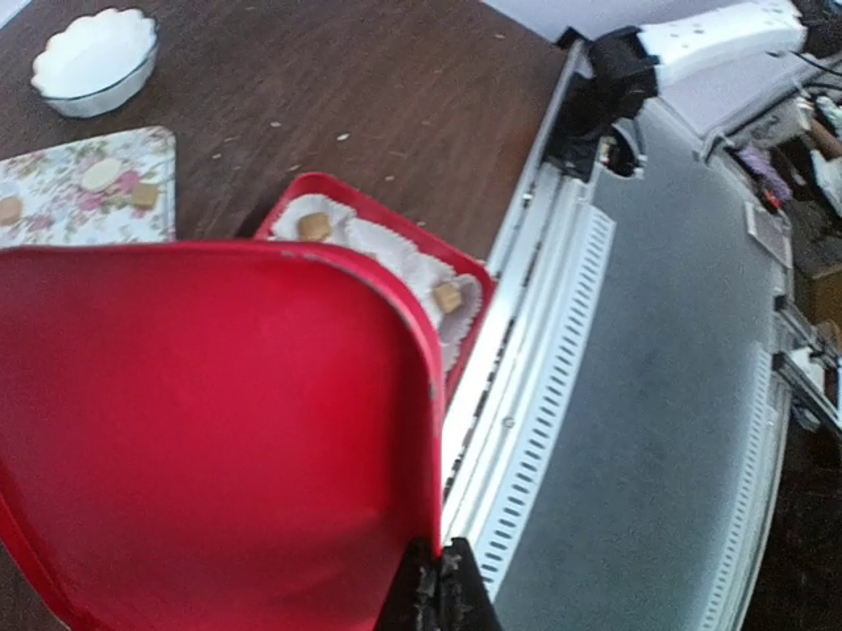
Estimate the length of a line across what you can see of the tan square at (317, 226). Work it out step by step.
Actual size ≈ 2.7 cm
Edges: (297, 226), (330, 226)
Apparent size = 330 - 297 = 33 px
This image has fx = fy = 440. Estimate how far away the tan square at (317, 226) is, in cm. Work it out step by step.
Distance from the camera = focal length * actual size / apparent size = 440 * 2.7 / 33 = 36.0 cm
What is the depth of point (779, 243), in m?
0.657
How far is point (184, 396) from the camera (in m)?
0.084
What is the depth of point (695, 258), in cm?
54.1
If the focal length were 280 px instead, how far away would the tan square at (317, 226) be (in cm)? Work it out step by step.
Distance from the camera = focal length * actual size / apparent size = 280 * 2.7 / 33 = 22.9 cm
